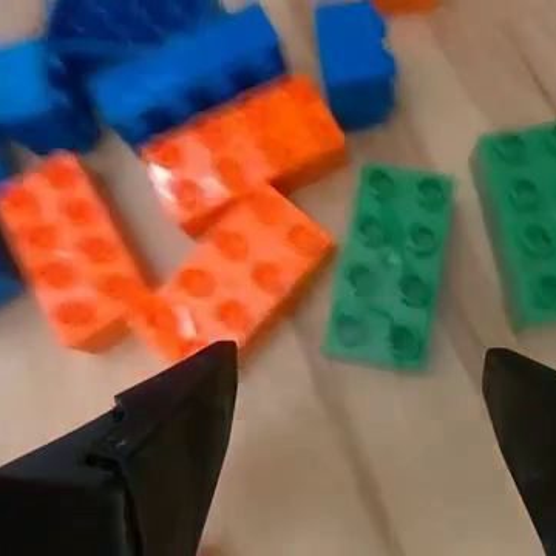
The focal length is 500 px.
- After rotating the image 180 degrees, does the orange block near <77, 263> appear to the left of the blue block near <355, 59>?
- no
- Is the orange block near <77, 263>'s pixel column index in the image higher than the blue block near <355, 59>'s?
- no
